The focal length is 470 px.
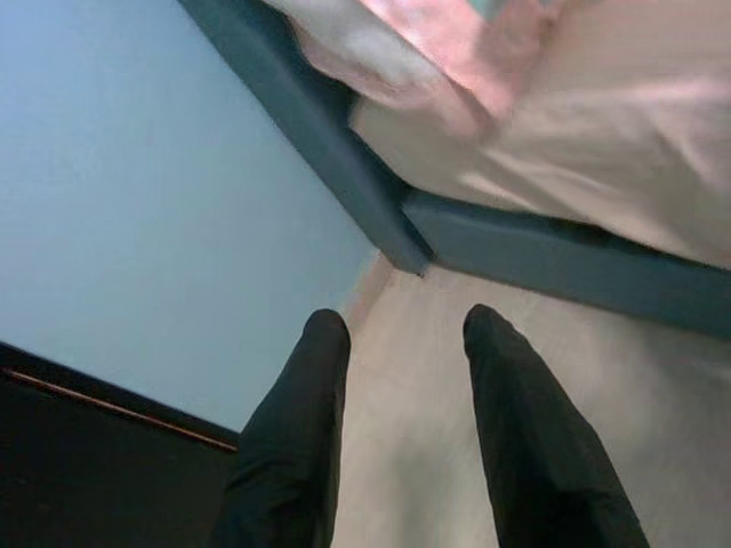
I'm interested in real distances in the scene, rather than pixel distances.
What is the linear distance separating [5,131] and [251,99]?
29.7cm

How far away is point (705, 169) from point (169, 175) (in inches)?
22.83

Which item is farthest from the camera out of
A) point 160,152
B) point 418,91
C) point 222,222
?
point 222,222

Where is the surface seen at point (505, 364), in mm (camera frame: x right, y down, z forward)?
(23, 16, 80)

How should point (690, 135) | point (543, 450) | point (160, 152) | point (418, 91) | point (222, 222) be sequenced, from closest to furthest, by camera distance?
point (543, 450) < point (690, 135) < point (418, 91) < point (160, 152) < point (222, 222)

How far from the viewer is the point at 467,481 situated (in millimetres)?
723

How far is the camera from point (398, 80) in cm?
47.0

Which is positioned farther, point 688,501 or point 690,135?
point 688,501

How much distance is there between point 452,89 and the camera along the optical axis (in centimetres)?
44.5

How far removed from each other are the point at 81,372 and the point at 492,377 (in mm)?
624

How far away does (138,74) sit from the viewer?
539mm

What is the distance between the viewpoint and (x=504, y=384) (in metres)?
0.077

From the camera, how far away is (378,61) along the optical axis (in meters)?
0.467

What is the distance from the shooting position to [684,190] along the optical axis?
420 millimetres

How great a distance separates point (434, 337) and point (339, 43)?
575mm

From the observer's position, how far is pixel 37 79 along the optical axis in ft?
1.541

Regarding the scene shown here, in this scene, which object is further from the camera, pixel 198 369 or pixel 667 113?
pixel 198 369

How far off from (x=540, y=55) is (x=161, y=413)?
659 millimetres

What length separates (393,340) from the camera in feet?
3.079

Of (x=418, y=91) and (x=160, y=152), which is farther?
(x=160, y=152)

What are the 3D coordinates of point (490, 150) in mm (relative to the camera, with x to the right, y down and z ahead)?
(135, -133, 514)

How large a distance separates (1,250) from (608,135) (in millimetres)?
613

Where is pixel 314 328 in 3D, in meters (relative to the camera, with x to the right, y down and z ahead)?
(-0.011, 0.012, 0.096)
